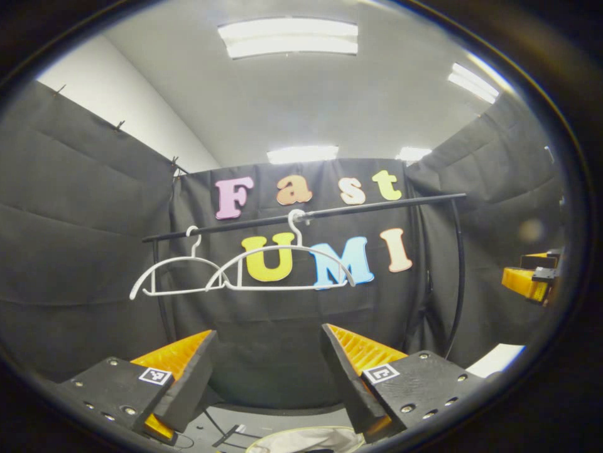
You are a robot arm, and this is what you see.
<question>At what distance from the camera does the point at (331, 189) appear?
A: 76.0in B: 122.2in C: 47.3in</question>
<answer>C</answer>
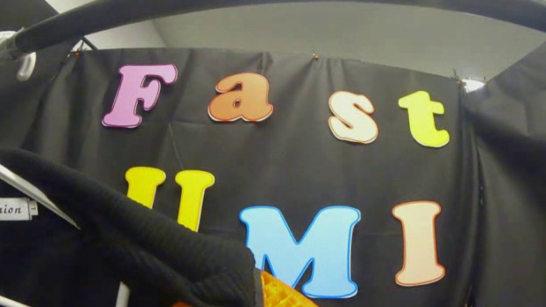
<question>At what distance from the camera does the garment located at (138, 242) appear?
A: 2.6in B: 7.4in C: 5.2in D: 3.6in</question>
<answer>C</answer>
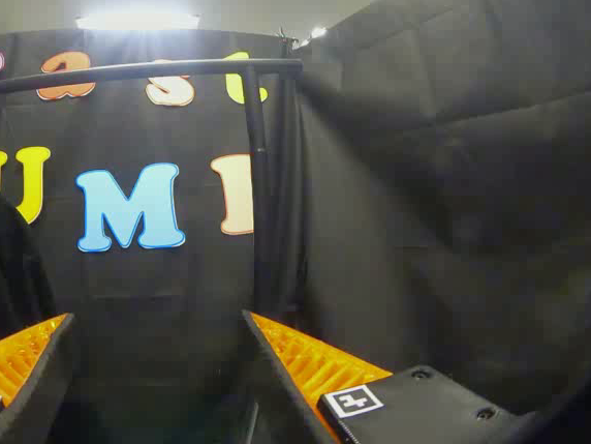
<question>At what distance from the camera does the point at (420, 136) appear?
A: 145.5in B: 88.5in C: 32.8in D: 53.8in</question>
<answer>C</answer>
